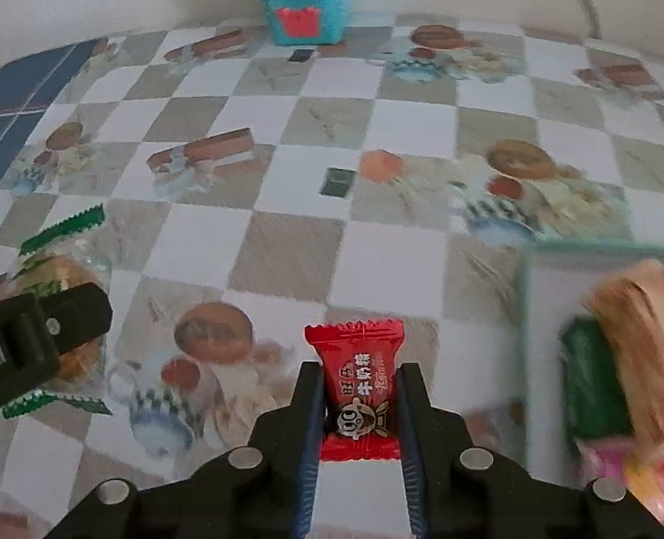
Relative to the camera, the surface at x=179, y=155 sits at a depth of 13 in.
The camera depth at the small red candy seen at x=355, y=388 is 4 in.
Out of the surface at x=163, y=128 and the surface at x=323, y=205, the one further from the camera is the surface at x=163, y=128.
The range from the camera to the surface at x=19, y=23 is 18 in.
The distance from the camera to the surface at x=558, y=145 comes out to 12 in.
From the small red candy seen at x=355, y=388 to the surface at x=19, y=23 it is 29 in.
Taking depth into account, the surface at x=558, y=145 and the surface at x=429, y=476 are 12 in apart.
